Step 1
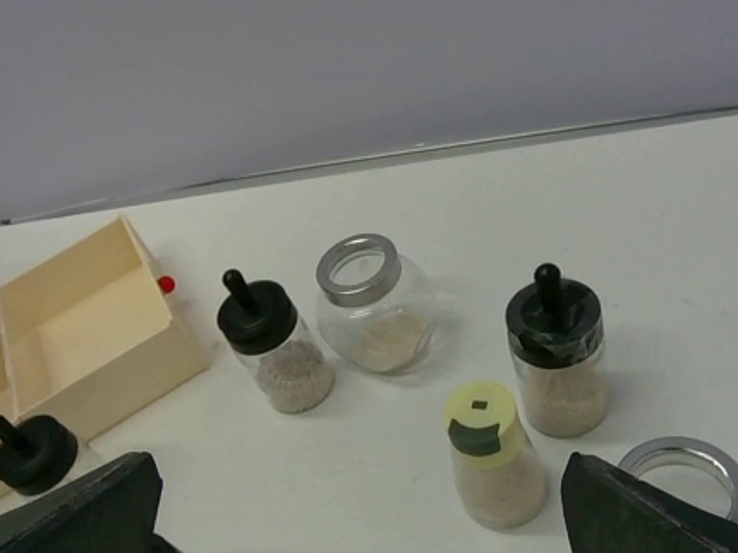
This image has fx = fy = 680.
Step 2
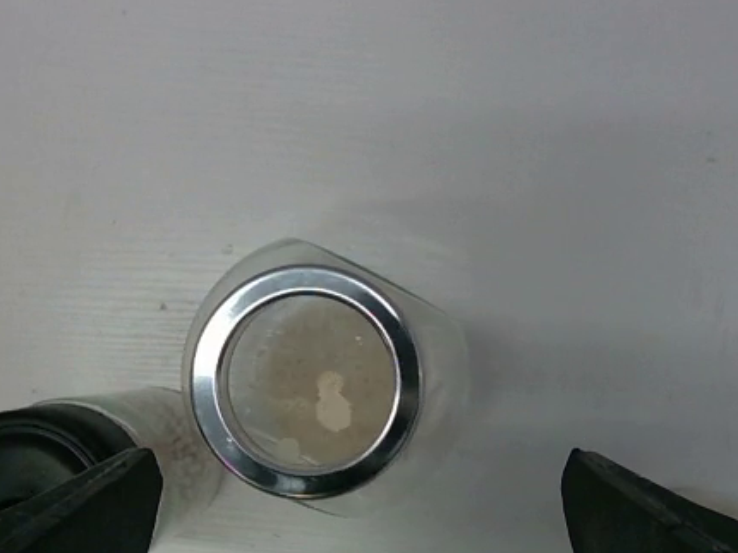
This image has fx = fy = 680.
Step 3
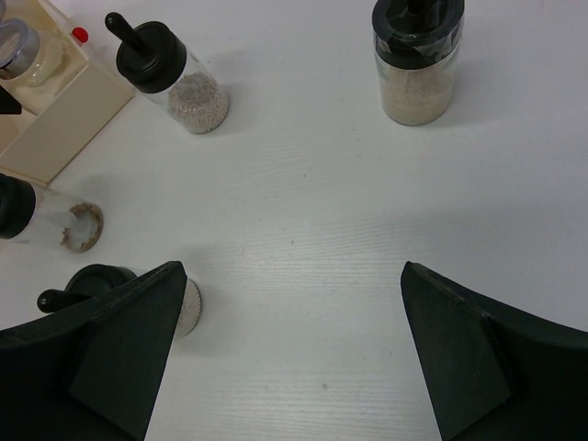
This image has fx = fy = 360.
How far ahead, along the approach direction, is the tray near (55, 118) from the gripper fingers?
Around 28 centimeters.
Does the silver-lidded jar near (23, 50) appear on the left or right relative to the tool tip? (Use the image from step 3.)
Left.
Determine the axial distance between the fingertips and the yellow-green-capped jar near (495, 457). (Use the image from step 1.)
Around 15 centimeters.
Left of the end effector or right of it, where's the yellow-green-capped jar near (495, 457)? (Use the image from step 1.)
Right.
